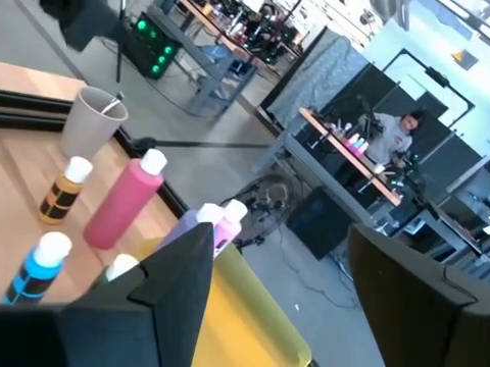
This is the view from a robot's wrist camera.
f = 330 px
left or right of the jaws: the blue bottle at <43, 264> Left
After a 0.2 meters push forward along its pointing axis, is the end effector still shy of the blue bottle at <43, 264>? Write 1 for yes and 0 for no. 0
